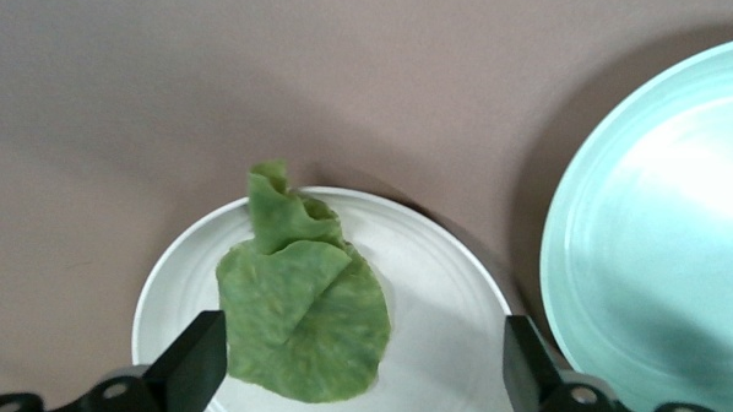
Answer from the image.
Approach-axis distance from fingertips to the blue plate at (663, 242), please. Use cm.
6.0 centimetres
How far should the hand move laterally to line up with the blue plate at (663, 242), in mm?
137 millimetres to the right
